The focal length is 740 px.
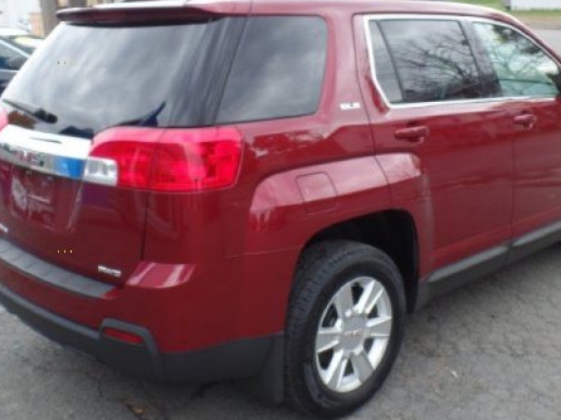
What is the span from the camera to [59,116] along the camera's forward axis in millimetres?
3130

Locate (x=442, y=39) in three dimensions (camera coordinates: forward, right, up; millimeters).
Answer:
(3814, 841, 886)

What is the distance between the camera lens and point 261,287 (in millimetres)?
2891

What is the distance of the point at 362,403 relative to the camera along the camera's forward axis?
336cm

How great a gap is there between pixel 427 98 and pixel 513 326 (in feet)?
4.79

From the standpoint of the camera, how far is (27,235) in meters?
3.27

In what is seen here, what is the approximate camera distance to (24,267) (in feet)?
10.6

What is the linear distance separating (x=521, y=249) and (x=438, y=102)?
1.17m

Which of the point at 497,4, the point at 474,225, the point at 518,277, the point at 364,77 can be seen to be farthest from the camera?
the point at 497,4

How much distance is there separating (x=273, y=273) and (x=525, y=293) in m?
2.31

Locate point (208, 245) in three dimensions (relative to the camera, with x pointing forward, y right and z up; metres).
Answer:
(2.72, -0.26, -0.13)

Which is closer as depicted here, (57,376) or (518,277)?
(57,376)

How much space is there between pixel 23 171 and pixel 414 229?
177 cm

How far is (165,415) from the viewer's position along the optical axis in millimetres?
3385

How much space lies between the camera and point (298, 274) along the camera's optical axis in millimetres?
3089

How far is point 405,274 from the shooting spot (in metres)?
3.67

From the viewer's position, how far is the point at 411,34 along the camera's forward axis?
11.9 ft

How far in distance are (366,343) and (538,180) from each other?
1629mm

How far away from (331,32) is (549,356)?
2.00 m

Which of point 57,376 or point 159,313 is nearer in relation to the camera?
point 159,313

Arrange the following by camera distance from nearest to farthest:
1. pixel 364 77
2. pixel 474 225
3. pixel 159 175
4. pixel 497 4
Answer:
pixel 159 175 → pixel 364 77 → pixel 474 225 → pixel 497 4

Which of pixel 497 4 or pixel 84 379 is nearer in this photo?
pixel 84 379

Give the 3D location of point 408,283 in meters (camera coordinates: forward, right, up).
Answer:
(3.67, 0.63, -0.36)
